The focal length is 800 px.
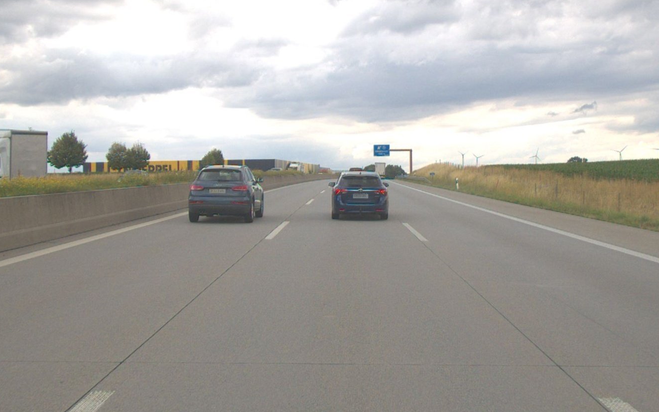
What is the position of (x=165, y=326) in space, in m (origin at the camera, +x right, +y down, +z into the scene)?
(-1.59, 1.10, 7.94)

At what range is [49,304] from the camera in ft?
30.1

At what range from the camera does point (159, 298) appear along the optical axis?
31.6 feet

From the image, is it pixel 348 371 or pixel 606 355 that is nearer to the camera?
pixel 348 371

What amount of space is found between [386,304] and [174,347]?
3086 mm

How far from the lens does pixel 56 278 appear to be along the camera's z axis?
440 inches

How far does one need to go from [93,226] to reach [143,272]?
27.2 ft

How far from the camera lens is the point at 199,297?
9.70 meters

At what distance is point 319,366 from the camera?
6334 millimetres

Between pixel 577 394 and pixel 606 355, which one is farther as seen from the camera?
pixel 606 355

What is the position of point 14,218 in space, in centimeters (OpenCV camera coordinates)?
(-591, 22, 1538)

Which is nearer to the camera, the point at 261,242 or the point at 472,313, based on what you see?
the point at 472,313

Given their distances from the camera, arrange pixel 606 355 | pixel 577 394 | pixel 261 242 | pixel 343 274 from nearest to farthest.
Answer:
pixel 577 394 < pixel 606 355 < pixel 343 274 < pixel 261 242

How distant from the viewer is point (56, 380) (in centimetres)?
588

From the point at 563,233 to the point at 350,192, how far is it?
6143 mm

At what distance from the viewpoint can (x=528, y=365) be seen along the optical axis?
640 centimetres

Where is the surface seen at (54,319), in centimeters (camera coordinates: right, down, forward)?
(-276, 108, 825)

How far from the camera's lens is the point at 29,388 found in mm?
5718

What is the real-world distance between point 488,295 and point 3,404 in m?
6.15

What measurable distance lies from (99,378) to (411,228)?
15484mm

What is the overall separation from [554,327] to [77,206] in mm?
13776

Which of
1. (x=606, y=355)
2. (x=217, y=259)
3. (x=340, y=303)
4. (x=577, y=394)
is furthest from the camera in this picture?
(x=217, y=259)

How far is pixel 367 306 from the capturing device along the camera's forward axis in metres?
9.00
